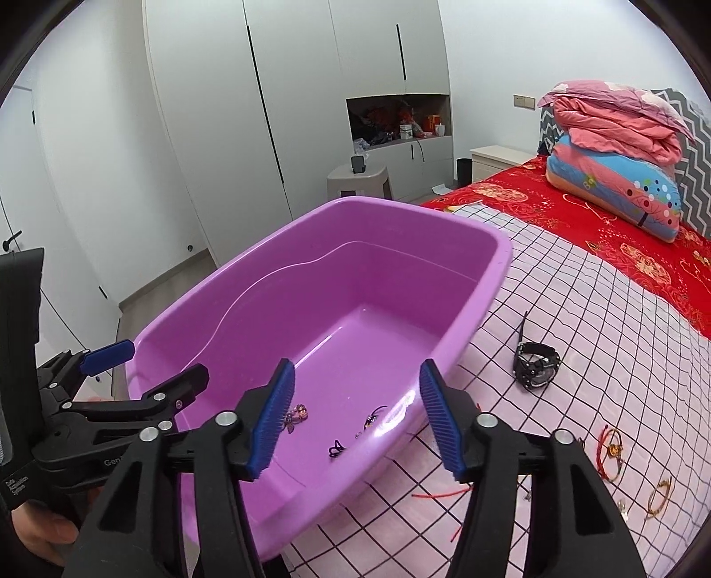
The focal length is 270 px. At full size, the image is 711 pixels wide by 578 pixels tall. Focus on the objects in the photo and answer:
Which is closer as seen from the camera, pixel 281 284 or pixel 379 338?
pixel 281 284

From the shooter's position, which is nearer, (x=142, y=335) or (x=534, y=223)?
(x=142, y=335)

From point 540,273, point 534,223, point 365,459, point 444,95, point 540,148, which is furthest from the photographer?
point 444,95

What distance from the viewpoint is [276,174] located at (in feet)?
4.355

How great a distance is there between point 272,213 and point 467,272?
138.6cm

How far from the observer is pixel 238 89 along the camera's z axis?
936 mm

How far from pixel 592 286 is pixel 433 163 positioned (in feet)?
6.163

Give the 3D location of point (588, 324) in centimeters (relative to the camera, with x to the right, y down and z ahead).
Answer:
(40.3, 3.8, 35.0)

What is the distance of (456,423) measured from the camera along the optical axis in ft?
0.258

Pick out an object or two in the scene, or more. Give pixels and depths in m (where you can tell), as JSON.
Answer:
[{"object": "tub", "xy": [489, 276], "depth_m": 0.198}, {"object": "dark pendant", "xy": [371, 418]}, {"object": "gold bracelet", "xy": [660, 491]}, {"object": "red cord", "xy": [440, 495]}, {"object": "black watch", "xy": [536, 367], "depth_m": 0.284}, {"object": "beads", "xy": [296, 416], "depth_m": 0.327}]

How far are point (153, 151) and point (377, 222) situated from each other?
71.95 inches

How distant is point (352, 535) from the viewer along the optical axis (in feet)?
0.687

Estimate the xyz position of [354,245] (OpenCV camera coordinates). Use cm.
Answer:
(-0.4, -8.3, 38.8)

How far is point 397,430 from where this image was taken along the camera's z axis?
0.422ft

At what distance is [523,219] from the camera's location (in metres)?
0.640

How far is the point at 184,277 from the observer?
1667 millimetres

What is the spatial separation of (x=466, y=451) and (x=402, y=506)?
234mm

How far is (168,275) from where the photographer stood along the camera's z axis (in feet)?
5.547
